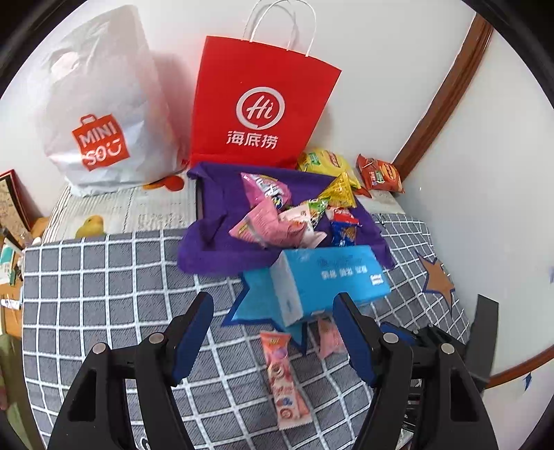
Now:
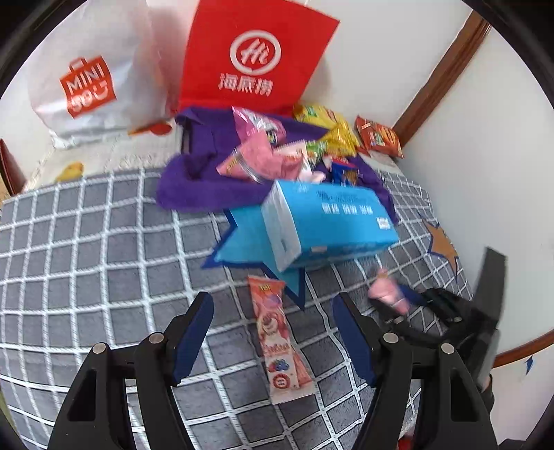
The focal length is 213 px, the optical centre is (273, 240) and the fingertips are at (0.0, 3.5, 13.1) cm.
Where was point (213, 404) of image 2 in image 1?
[233, 430]
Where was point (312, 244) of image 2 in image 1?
[312, 310]
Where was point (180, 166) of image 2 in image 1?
[198, 235]
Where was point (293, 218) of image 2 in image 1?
[296, 286]
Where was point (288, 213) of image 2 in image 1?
[292, 280]
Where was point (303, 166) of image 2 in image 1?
[306, 229]
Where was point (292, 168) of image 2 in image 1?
[297, 233]
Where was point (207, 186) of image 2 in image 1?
[223, 254]
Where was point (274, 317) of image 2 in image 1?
[281, 366]
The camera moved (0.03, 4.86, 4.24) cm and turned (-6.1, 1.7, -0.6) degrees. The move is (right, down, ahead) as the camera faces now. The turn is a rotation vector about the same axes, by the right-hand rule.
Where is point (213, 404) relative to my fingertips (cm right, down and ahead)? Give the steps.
In image 1: (233, 430)
Lens distortion: significant, but it mostly cancels in the depth
Without the rotation = (233, 430) rotated by (6.1, -1.7, 0.6) degrees = (228, 393)
Parallax in x = 228 - 213 = 15 px
Pixels from centre = 228 - 273 = -45 px
Depth = (focal length * move right - pixels from centre * move ahead) / parallax = (213 * 0.03 - (-45) * 4.24) / 15 = (6.39 - (-190.8)) / 15 = 197.19 / 15 = 13.1 cm
Right of the camera ~ -4.9 cm
Down from the camera ~ 13.4 cm
From the fingertips = (right, down, depth) - fingertips = (-4.9, 13.4, 13.1) - (0.0, 3.5, 13.1) = (-4.9, 9.9, 0.0) cm
Would the fingertips close on that exact spot? no
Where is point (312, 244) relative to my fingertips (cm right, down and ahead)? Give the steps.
In image 1: (312, 310)
Lens distortion: too large to triangulate
Depth ~ 19.0 cm
Right of the camera = (x - centre x) * depth / focal length = (312 - 273) * 19.0 / 213 = 3.5 cm
Down from the camera = (y - centre y) * depth / focal length = (244 - 240) * 19.0 / 213 = 0.4 cm
From the fingertips = (right, down, depth) - fingertips = (3.5, 0.4, 19.0) - (0.0, 3.5, 13.1) = (3.5, -3.1, 5.9) cm
Would the fingertips close on that exact spot? no
